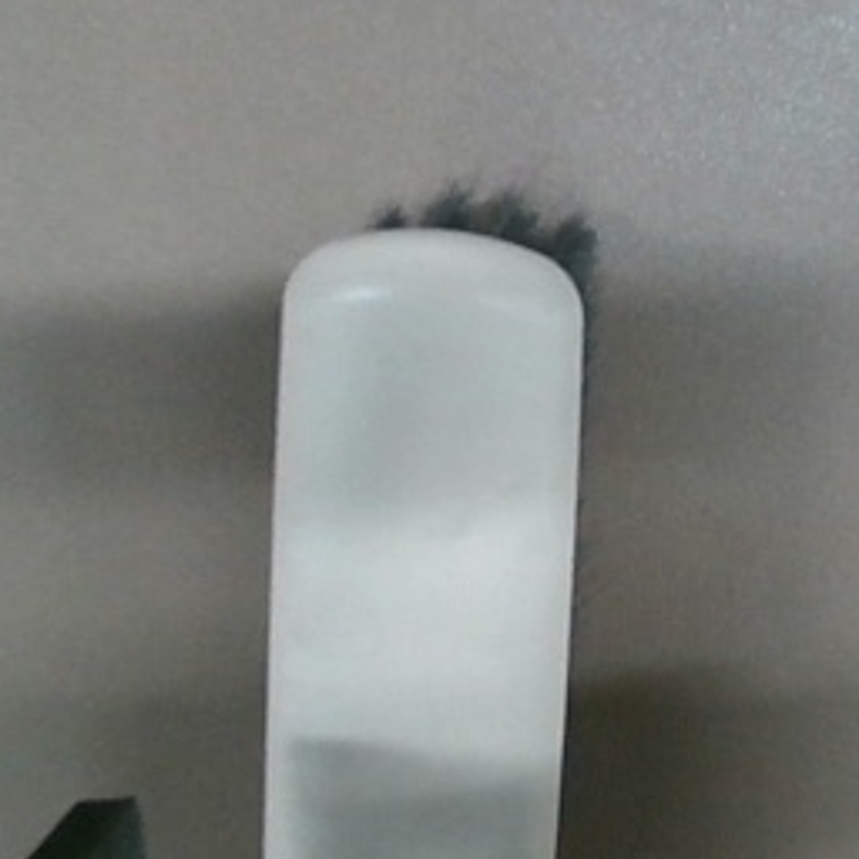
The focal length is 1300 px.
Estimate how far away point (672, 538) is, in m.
0.210
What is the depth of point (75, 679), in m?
0.217
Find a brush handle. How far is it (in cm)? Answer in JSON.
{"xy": [431, 347], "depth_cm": 16.3}
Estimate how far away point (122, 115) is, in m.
0.206
